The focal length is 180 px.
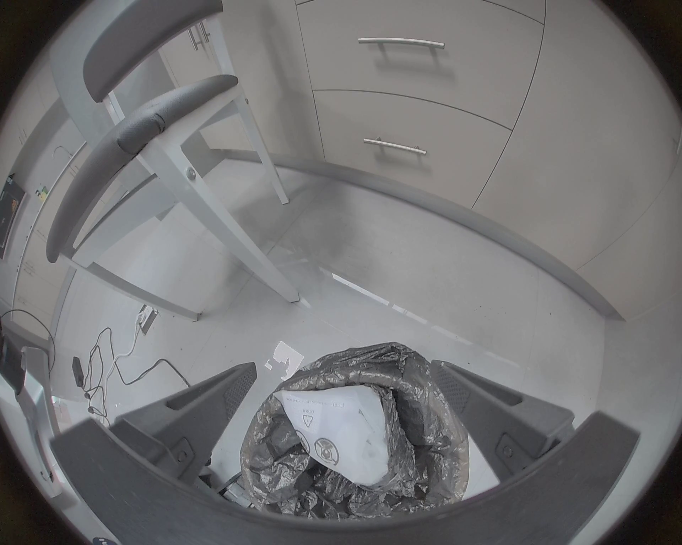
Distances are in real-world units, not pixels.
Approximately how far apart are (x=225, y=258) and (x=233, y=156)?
0.71 m

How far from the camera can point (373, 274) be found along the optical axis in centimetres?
47.6

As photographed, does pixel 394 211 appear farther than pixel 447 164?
Yes

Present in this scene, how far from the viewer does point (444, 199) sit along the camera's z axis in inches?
19.14

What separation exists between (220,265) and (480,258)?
81.2cm

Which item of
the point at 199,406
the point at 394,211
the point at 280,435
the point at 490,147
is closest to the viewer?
the point at 199,406

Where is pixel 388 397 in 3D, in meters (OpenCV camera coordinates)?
(0.044, 0.116, 0.148)

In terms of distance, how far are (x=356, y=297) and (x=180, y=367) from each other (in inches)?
22.22

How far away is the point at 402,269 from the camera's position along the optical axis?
0.47 metres

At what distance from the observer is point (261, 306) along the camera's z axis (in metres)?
0.47

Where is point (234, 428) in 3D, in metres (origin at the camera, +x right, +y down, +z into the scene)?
(-0.263, 0.386, 0.330)

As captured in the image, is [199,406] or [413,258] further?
[413,258]

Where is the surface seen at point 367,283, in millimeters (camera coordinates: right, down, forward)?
(68, 27, 467)

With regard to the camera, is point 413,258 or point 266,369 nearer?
point 266,369

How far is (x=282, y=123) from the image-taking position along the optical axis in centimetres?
47.2

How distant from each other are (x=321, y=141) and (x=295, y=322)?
521mm

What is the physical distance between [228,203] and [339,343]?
71.6 centimetres

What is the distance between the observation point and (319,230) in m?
0.56

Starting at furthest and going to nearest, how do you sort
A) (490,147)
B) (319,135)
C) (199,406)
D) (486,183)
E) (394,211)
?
(394,211), (319,135), (486,183), (490,147), (199,406)

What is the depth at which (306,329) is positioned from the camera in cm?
43.0

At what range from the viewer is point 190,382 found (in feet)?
1.28

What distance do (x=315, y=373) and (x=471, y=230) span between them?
0.60 metres

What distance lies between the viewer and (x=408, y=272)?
468 millimetres
